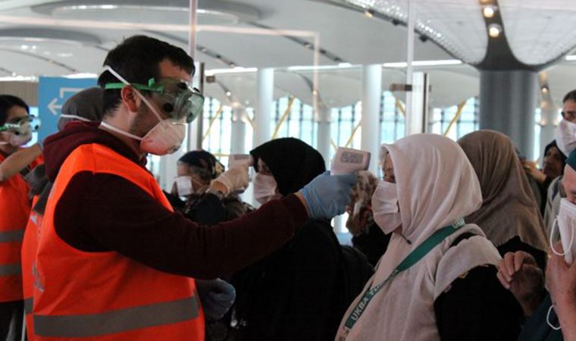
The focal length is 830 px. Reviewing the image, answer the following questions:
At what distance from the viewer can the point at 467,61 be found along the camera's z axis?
7.14 metres

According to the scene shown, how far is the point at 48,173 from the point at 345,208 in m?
0.83

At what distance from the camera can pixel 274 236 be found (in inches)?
80.4

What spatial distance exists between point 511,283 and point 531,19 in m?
5.27

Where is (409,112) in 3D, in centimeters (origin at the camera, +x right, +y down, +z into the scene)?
(100, -48, 687)

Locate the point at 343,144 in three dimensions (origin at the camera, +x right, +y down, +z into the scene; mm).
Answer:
(470, -221, 7031)

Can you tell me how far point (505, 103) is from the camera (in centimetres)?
740

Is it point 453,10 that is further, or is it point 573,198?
point 453,10

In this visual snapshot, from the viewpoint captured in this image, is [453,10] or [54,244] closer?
[54,244]

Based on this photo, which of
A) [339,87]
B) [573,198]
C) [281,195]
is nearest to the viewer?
[573,198]

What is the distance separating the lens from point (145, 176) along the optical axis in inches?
83.9

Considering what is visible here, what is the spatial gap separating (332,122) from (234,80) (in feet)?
2.94

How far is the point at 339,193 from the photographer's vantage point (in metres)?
2.12

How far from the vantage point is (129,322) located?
211 cm

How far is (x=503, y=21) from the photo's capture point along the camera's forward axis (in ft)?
23.0

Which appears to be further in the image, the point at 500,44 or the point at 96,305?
the point at 500,44

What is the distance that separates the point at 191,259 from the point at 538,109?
6005 mm

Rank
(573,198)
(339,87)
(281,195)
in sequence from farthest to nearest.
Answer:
1. (339,87)
2. (281,195)
3. (573,198)

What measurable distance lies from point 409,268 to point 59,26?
5222 mm

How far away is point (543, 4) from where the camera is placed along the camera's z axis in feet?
22.9

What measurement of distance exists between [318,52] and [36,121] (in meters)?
3.08

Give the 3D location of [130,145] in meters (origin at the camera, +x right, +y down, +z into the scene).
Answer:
(-0.42, -0.07, 2.23)

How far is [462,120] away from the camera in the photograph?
7238 mm
